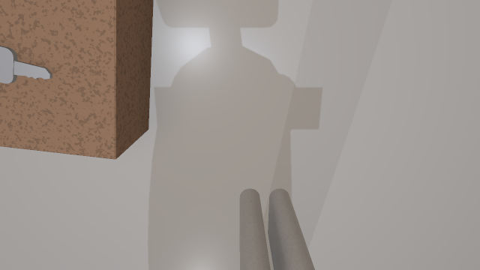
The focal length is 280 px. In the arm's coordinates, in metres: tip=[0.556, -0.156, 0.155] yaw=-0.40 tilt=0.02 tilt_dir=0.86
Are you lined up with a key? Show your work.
Key: pixel (18, 67)
Going straight down, the gripper lands at: (247, 117)
Gap right in the picture ≈ -0.136 m
Gap up in the picture ≈ 0.047 m
Picture right, in the arm's axes = (cos(yaw), sin(yaw)) = (cos(-0.40), sin(-0.40)) = (0.921, -0.389)
Picture up, in the arm's axes = (-sin(yaw), cos(yaw)) = (0.389, 0.921)
Move = gap right × picture right + gap up × picture up = -0.136 × (0.921, -0.389) + 0.047 × (0.389, 0.921) = (-0.107, 0.096) m
Goal = tip + move = (0.556, -0.156) + (-0.107, 0.096) = (0.449, -0.060) m
Distance to move = √((-0.107)² + 0.096²) = 0.144 m
Lined up (within 0.02 m)? 0.144 ≥ 0.02, so no
